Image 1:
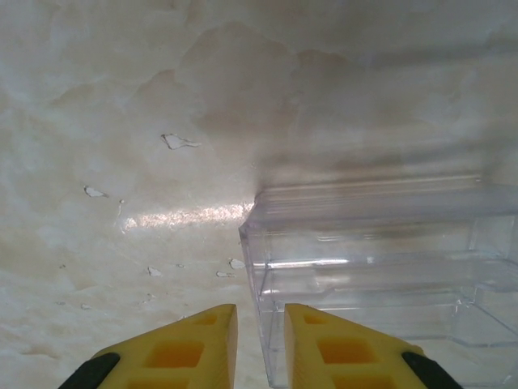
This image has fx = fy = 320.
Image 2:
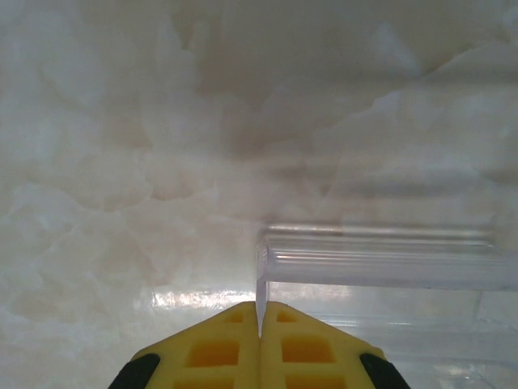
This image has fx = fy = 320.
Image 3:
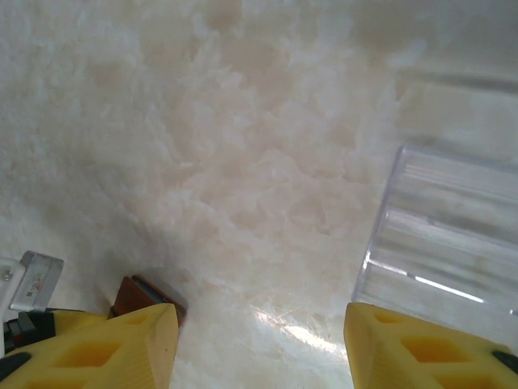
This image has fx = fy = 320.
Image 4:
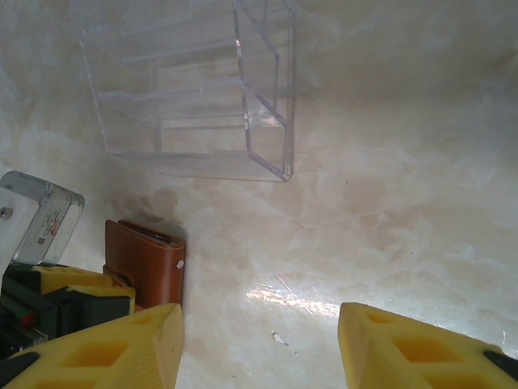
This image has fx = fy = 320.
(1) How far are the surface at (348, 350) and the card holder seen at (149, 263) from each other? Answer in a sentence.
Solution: The estimated distance from the card holder seen at (149, 263) to the surface at (348, 350) is 0.179 m.
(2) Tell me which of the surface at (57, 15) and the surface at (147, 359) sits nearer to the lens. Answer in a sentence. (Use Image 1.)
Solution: Comparing the surface at (57, 15) with the surface at (147, 359), the nearer to the camera is the surface at (147, 359).
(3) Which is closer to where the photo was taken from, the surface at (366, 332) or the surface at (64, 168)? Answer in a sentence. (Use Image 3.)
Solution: From the camera's viewpoint, the closer of the surface at (366, 332) and the surface at (64, 168) is the surface at (366, 332).
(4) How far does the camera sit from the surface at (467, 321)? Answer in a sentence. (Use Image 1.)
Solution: Seen from the camera, the surface at (467, 321) lies at a depth of 0.181 m.
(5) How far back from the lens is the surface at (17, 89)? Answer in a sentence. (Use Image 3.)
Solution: The surface at (17, 89) has a depth from the camera of 0.395 m.
